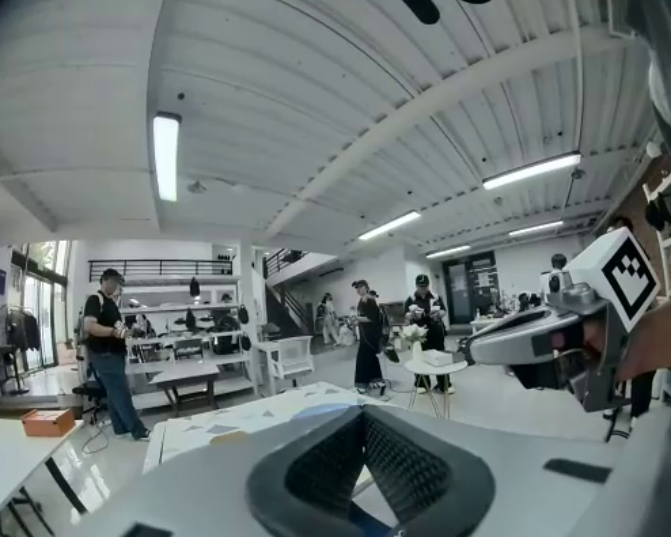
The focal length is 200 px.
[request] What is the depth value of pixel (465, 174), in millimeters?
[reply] about 2434 mm
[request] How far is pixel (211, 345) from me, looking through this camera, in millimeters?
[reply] about 3471 mm
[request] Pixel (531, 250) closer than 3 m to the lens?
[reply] no
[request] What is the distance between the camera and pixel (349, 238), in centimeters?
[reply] about 471.0 cm
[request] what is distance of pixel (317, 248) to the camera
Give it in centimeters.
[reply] about 463.6 cm
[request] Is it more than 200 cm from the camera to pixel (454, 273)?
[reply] yes
